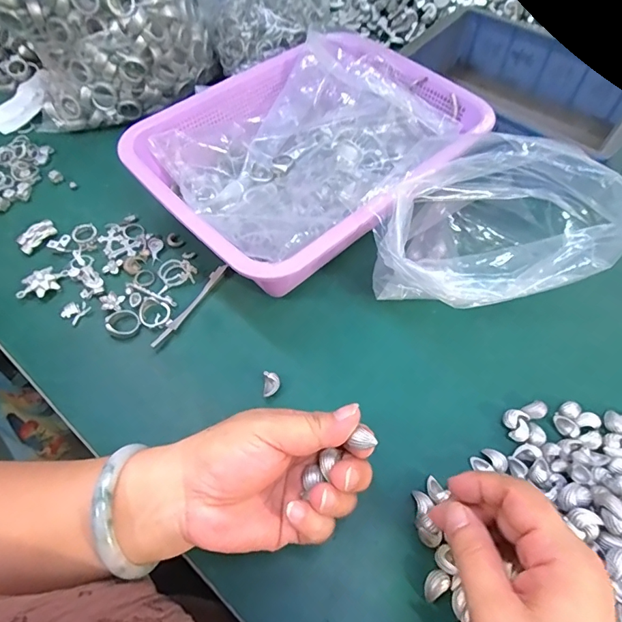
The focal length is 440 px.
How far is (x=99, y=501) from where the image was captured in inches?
8.61

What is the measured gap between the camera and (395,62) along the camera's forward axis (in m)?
0.457

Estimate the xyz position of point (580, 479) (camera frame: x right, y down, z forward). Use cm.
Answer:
(18.3, 11.4, 29.8)

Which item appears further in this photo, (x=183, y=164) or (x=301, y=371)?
(x=183, y=164)

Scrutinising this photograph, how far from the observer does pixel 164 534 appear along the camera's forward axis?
22.4 cm

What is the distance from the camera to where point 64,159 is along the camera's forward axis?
48.3 cm

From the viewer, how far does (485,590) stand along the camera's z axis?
19.8cm

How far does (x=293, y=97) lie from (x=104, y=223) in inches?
9.02

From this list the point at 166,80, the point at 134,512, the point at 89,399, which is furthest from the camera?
the point at 166,80

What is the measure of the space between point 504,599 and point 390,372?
0.189 metres

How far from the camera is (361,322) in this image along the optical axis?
384 millimetres

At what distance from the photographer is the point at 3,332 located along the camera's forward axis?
1.207 feet

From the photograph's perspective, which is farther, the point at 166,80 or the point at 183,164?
the point at 166,80

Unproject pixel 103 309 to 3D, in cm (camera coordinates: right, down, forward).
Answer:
(-18.1, -0.1, 38.2)

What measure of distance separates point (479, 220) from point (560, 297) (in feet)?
0.337

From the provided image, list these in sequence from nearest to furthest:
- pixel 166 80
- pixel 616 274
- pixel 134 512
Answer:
pixel 134 512
pixel 616 274
pixel 166 80

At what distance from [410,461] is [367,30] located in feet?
1.978

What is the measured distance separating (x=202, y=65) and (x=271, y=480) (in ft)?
1.577

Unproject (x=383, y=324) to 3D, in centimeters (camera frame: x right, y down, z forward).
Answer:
(6.4, 1.2, 38.4)

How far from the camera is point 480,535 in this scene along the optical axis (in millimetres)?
220

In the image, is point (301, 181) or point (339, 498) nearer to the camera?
point (339, 498)

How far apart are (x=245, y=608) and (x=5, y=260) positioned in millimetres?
363

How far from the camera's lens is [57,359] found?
358mm
